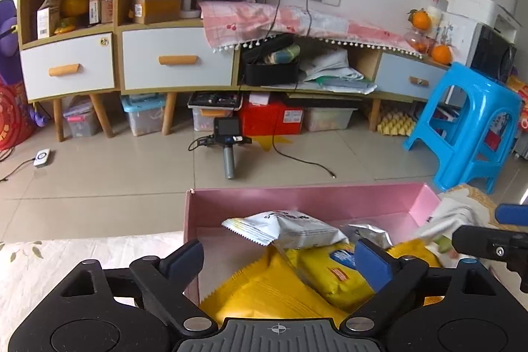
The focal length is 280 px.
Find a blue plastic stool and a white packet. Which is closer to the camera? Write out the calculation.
Blue plastic stool: pixel (458, 149), depth ≈ 87.6 cm
White packet: pixel (293, 230), depth ≈ 19.5 cm
Compare the depths: 19.5 < 87.6
Closer: white packet
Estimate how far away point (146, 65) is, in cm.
74.8
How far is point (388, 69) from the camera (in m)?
0.990
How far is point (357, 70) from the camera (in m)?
1.061
